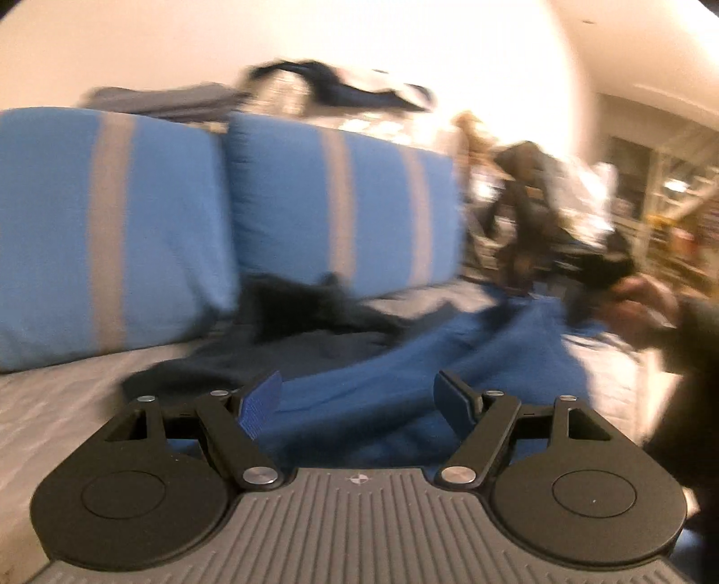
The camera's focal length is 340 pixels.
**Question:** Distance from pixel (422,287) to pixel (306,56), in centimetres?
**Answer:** ~67.1cm.

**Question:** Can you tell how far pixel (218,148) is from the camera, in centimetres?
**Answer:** ~45.7cm.

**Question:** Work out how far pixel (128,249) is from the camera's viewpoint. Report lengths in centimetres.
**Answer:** ~33.4cm.

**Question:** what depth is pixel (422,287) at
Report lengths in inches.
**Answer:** ~30.1in.

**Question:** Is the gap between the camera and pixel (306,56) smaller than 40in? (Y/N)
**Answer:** Y.

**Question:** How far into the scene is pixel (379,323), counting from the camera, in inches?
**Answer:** ~19.7in.

